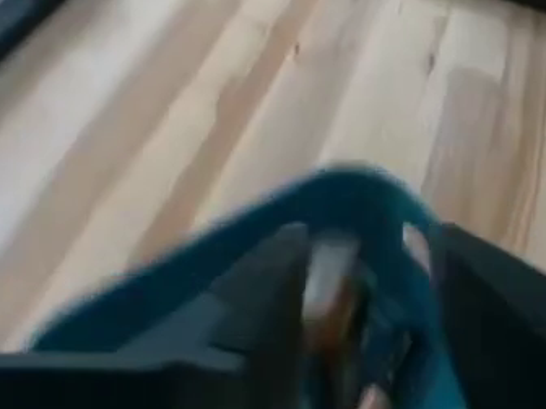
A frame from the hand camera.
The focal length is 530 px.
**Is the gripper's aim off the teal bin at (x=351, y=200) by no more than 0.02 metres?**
no

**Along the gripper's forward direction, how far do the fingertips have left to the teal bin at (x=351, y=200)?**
112 millimetres

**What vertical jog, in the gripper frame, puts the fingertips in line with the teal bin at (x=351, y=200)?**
down: 40 millimetres

